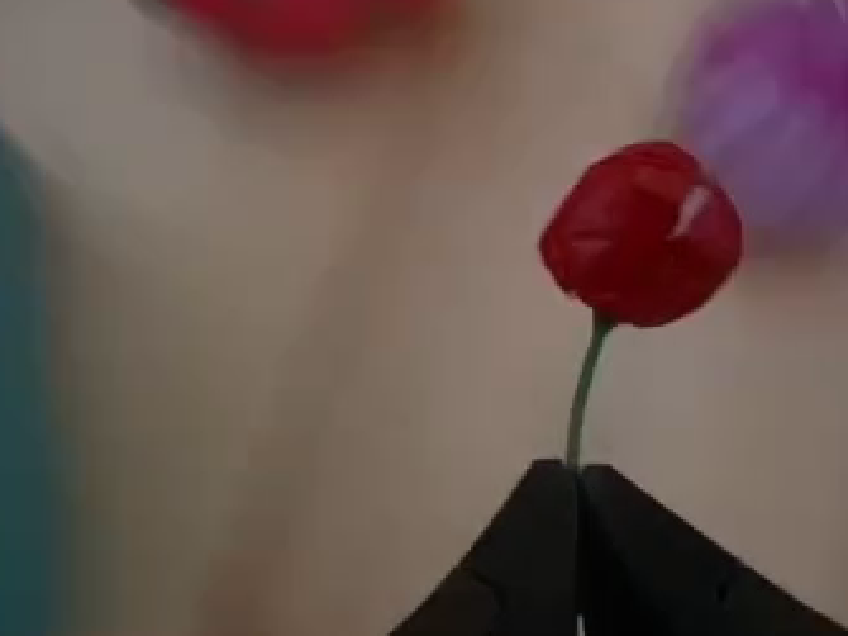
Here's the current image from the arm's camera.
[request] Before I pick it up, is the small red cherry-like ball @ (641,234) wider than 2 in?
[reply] No.
